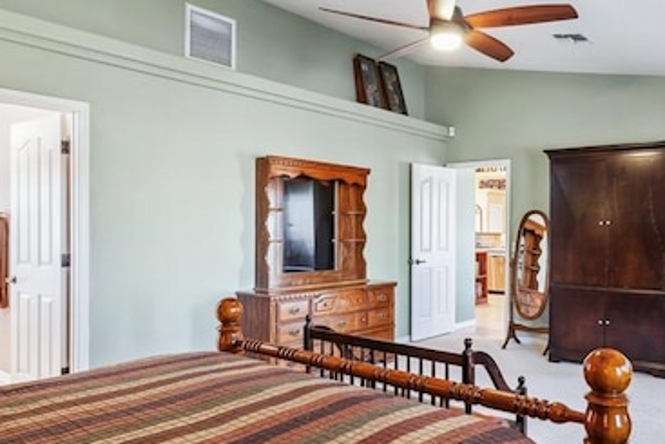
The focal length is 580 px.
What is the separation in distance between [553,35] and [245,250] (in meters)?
3.03

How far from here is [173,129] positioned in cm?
448

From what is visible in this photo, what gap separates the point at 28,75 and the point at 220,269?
1.85 meters

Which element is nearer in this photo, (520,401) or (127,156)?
(520,401)

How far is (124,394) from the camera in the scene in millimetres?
1887

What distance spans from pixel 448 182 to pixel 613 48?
2663mm

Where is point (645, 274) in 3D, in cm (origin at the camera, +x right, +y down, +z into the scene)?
(278, 47, 477)

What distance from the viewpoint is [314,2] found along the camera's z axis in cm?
493

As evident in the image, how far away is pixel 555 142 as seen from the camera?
589 cm

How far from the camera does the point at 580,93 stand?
5669 millimetres

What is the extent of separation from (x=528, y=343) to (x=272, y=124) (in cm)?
362

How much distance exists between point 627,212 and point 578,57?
147 cm

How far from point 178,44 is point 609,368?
4106mm

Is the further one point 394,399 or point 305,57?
point 305,57

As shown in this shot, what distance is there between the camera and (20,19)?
3.72 metres

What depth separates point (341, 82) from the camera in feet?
19.4

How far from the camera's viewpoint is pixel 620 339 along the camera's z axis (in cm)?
493

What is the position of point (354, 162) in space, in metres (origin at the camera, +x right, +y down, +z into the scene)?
(0.24, -0.60, 5.86)

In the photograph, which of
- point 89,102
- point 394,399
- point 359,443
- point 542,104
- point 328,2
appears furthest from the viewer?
point 542,104

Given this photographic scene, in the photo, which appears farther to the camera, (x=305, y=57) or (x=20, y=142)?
(x=305, y=57)

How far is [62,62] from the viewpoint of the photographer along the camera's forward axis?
3942mm

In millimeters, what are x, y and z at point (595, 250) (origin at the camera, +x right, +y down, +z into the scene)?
(2459, 272, 5097)

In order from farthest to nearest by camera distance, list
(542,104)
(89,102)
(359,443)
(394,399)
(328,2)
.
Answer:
(542,104) > (328,2) > (89,102) > (394,399) > (359,443)
